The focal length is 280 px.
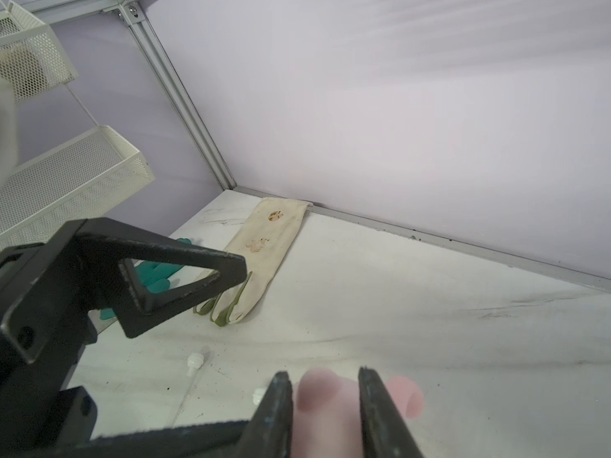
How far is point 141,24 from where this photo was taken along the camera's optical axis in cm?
55.7

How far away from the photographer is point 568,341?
23.6 cm

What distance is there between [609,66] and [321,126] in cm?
30.5

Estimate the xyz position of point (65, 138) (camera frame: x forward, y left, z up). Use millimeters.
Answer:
(516, 416, 148)

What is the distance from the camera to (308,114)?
0.42 m

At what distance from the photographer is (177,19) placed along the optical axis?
1.615 ft

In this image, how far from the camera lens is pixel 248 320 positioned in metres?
0.39

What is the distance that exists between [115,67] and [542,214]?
0.72 metres

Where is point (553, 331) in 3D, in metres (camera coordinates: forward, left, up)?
(0.246, -0.232, -0.089)

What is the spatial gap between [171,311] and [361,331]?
0.703ft

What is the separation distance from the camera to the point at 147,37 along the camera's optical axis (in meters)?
0.57

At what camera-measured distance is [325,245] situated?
0.44 meters

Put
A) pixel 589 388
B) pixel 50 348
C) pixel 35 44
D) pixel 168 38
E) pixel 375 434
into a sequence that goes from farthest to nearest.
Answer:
pixel 168 38, pixel 35 44, pixel 589 388, pixel 50 348, pixel 375 434

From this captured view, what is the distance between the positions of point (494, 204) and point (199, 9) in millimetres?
495

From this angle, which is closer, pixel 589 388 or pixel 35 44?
pixel 589 388

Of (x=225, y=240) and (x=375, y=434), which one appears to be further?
(x=225, y=240)

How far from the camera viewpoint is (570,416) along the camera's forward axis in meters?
0.20

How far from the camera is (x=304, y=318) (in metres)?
0.36

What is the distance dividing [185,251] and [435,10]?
0.28 metres

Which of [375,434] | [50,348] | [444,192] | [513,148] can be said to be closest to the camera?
[375,434]

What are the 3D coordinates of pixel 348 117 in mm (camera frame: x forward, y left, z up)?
(376, -60, 141)

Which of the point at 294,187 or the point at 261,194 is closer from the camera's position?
the point at 294,187

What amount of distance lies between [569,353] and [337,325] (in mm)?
218
